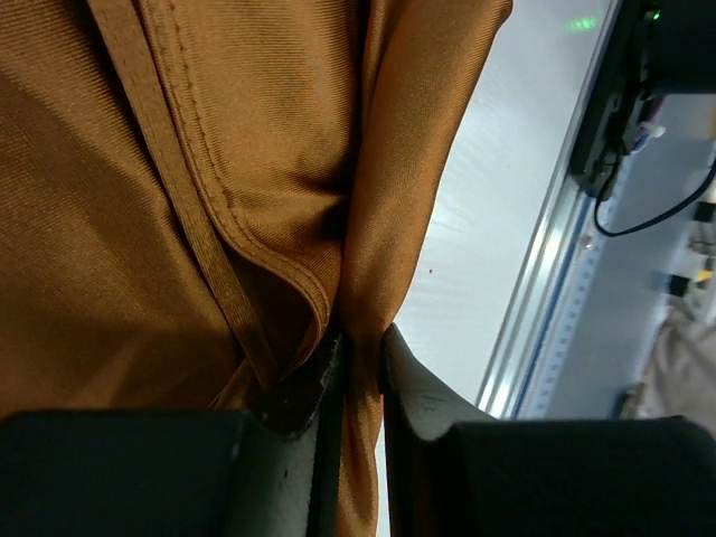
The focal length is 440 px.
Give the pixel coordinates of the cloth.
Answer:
[168, 201]

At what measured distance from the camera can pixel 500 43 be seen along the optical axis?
18.2 centimetres

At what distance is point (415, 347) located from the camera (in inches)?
7.87

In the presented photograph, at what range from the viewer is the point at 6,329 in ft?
0.29

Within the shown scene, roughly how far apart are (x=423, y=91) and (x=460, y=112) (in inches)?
0.64

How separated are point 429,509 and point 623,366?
58.5 centimetres

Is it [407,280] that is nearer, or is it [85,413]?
[85,413]

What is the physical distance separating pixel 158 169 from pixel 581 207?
27.5 cm

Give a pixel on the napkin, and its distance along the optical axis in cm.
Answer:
[360, 369], 13.5 cm

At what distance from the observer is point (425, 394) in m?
0.09

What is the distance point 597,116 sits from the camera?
257 mm

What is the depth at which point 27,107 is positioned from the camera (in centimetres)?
8.0

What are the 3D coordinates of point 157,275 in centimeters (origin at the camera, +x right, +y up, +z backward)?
(-4.9, -0.1, -10.4)

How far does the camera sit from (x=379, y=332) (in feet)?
0.44

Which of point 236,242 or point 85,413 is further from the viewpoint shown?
point 236,242

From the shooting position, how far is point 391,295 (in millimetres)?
135

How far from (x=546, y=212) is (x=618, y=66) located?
95 millimetres

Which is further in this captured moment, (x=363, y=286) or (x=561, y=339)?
(x=561, y=339)

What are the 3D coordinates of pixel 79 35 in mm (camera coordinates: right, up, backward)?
(-54, 45, -82)
